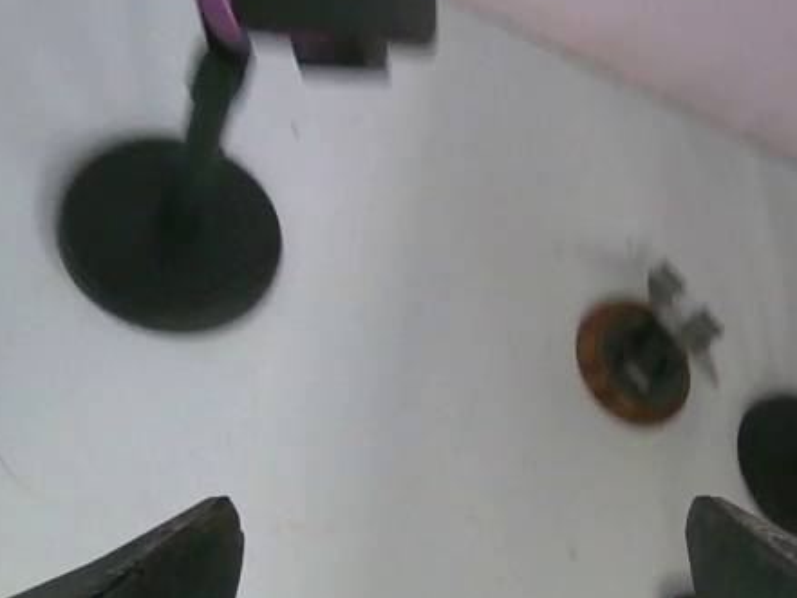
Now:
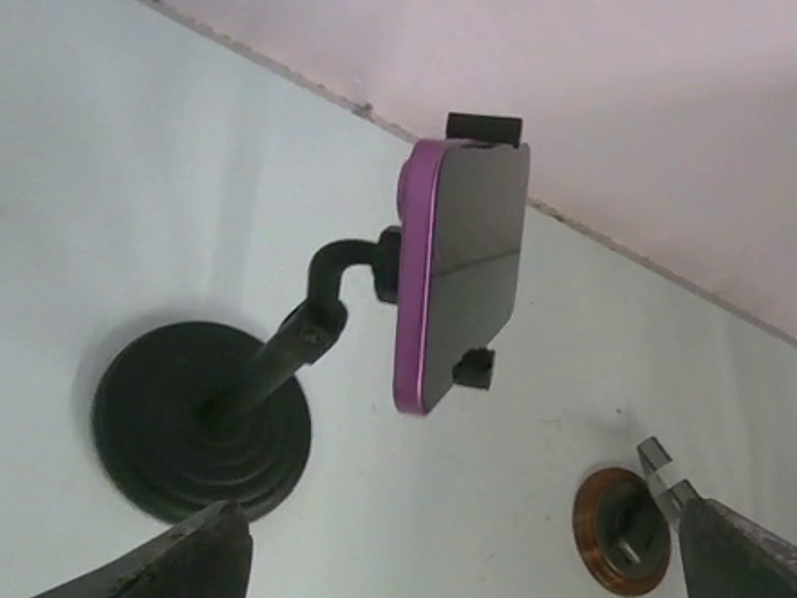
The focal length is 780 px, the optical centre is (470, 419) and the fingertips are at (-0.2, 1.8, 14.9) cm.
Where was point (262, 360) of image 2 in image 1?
[188, 125]
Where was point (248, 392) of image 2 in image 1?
[192, 176]
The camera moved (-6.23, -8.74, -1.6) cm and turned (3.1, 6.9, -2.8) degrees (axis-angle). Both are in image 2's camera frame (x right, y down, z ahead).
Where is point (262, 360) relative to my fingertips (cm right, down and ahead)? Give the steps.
Same point in image 1: (188, 125)
Lens distortion: small
Corrected for the turn = (188, 125) rotated by (-3.1, -6.9, 2.8) degrees = (98, 143)
Disparity in y = 143 − 360 = -217 px
Pixels from centre = 143 − 419 = -276 px
Depth = (focal length × move down − pixels from centre × move ahead) / disparity = (780 × (-8.74) − (-276) × (-1.6)) / (-217) = (-6817.2 − 441.6) / (-217) = -7258.8 / (-217) = 33.5 cm
Right of the camera = (x − centre x) × depth / focal length = (262 − 470) × 33.5 / 780 = -8.9 cm
Down from the camera = (y − centre y) × depth / focal length = (360 − 419) × 33.5 / 780 = -2.5 cm
Offset = (right, down, depth) − fingertips = (-8.9, -2.5, 33.5) − (-0.2, 1.8, 14.9) = (-8.7, -4.3, 18.6) cm
Would the fingertips close on that exact spot? no
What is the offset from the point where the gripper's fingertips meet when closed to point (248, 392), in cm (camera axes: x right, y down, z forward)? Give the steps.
Same point in image 1: (192, 176)
Lens distortion: small
Corrected for the turn = (192, 176) rotated by (-3.1, -6.9, 2.8) degrees = (98, 194)
Disparity in y = 194 − 392 = -198 px
Pixels from centre = 194 − 419 = -225 px
Depth = (focal length × move down − pixels from centre × move ahead) / disparity = (780 × (-8.74) − (-225) × (-1.6)) / (-198) = (-6817.2 − 360) / (-198) = -7177.2 / (-198) = 36.2 cm
Right of the camera = (x − centre x) × depth / focal length = (248 − 470) × 36.2 / 780 = -10.3 cm
Down from the camera = (y − centre y) × depth / focal length = (392 − 419) × 36.2 / 780 = -1.3 cm
Offset = (right, down, depth) − fingertips = (-10.3, -1.3, 36.2) − (-0.2, 1.8, 14.9) = (-10.1, -3.1, 21.3) cm
Would the fingertips close on that exact spot? no
